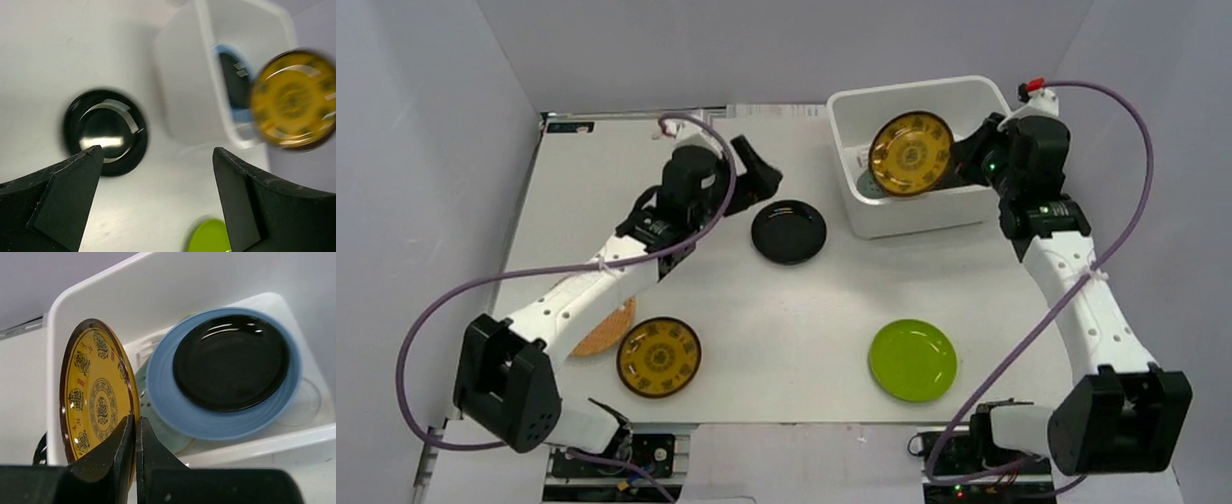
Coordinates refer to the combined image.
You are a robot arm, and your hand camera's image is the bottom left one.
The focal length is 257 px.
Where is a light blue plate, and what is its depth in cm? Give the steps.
Pixel: (161, 394)
Edge pixels: (146, 373), (301, 373)
Apparent span = 301 - 146 = 155 px
Physical span ~ 19.6 cm
Distance from the camera = focal length * physical span / apparent span = 257 * 19.6 / 155 = 32.5 cm
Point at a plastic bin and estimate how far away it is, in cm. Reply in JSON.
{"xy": [100, 294], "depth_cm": 36.9}
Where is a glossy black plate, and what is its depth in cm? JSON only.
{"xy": [231, 361], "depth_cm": 32.9}
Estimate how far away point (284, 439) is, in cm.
20.2
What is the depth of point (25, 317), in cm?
66.4
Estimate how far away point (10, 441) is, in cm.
55.5
